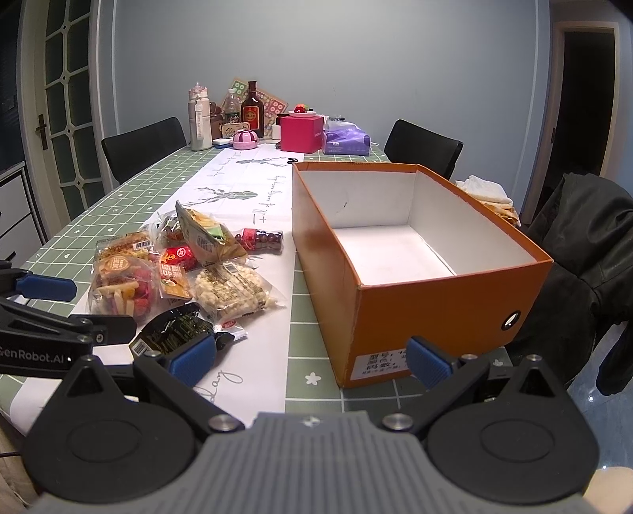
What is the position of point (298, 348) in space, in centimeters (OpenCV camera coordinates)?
(-1.4, 7.9, 28.5)

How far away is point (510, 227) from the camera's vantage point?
0.908 ft

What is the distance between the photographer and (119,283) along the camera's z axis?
0.888 ft

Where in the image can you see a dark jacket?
[586,253]

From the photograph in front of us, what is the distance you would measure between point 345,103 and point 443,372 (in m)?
1.22

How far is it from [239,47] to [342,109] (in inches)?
20.45

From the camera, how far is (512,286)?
21.9 cm

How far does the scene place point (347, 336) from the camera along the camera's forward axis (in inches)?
8.52

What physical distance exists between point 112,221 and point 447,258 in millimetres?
617

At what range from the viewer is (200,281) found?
0.31 m

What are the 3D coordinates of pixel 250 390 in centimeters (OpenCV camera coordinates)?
(-5.4, 10.8, 23.9)

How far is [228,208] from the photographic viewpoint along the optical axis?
1.783 ft

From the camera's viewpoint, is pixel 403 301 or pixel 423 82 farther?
pixel 423 82

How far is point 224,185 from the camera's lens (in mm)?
650

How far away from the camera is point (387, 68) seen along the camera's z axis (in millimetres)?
987

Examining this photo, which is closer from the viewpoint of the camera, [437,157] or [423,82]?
[437,157]

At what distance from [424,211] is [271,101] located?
94.7 centimetres

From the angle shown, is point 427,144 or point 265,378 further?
point 427,144
